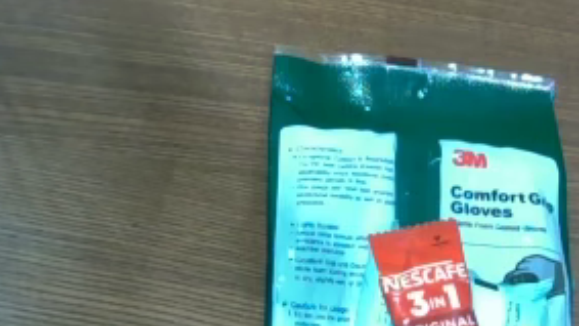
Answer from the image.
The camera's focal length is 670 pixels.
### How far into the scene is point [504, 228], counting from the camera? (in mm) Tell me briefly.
In camera coordinates, point [504, 228] has a depth of 290 millimeters.

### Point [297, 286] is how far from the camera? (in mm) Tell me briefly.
Along the camera's viewing axis, point [297, 286] is 268 millimeters out.

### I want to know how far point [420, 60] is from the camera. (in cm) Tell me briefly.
Along the camera's viewing axis, point [420, 60] is 33.5 centimeters out.

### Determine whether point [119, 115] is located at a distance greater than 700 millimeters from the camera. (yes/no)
No

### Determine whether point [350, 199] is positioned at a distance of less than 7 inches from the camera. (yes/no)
No

